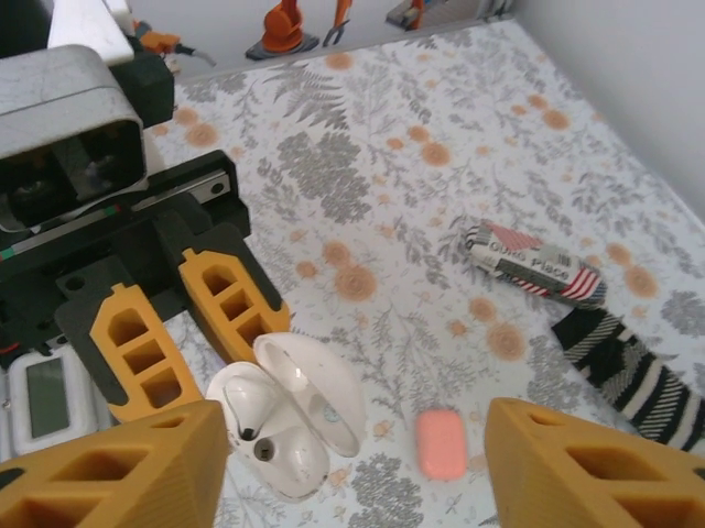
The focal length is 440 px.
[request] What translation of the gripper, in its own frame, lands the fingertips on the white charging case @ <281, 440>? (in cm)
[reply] 2.3 cm left; 3.7 cm down; 2.8 cm forward
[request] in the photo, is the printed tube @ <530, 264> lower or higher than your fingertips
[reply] Higher
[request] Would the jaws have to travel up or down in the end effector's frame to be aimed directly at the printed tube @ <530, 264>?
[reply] Down
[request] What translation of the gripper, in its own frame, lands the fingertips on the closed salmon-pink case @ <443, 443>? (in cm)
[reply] 8.0 cm right; 24.7 cm down; 20.9 cm forward
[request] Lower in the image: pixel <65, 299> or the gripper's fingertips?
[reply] The gripper's fingertips
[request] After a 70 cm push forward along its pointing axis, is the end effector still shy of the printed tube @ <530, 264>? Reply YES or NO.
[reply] NO
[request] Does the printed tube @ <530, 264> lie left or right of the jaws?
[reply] Right
